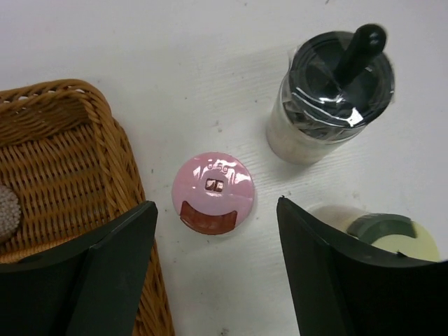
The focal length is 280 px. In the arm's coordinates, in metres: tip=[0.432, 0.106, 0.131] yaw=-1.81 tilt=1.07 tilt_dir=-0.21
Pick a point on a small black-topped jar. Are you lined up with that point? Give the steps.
Small black-topped jar: pixel (337, 87)
Where the gripper would land if it went straight down: (227, 214)
Error right in the picture ~ 0.070 m
Error up in the picture ~ 0.066 m
Picture right, in the arm's axes = (cos(yaw), sin(yaw)) = (cos(-1.81), sin(-1.81)) = (-0.237, -0.972)
Picture up, in the arm's axes = (-sin(yaw), cos(yaw)) = (0.972, -0.237)
Move = error right * picture right + error up * picture up = 0.070 * (-0.237, -0.972) + 0.066 * (0.972, -0.237) = (0.048, -0.084) m
New position = tip + move = (0.432, 0.106) + (0.048, -0.084) = (0.480, 0.022) m
Distance to move = sqrt(0.048**2 + (-0.084)**2) = 0.097 m
Lined up (within 0.02 m)? 0.097 >= 0.02, so no
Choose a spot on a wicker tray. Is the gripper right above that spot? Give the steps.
Wicker tray: pixel (67, 164)
Where the gripper would land if it went straight down: (227, 214)
Error right in the picture ~ -0.150 m
Error up in the picture ~ 0.049 m
Picture right, in the arm's axes = (cos(yaw), sin(yaw)) = (cos(-1.81), sin(-1.81)) = (-0.237, -0.972)
Picture up, in the arm's axes = (-sin(yaw), cos(yaw)) = (0.972, -0.237)
Move = error right * picture right + error up * picture up = -0.150 * (-0.237, -0.972) + 0.049 * (0.972, -0.237) = (0.083, 0.134) m
New position = tip + move = (0.432, 0.106) + (0.083, 0.134) = (0.515, 0.240) m
Distance to move = sqrt(0.083**2 + 0.134**2) = 0.158 m
Lined up (within 0.02 m)? 0.158 >= 0.02, so no
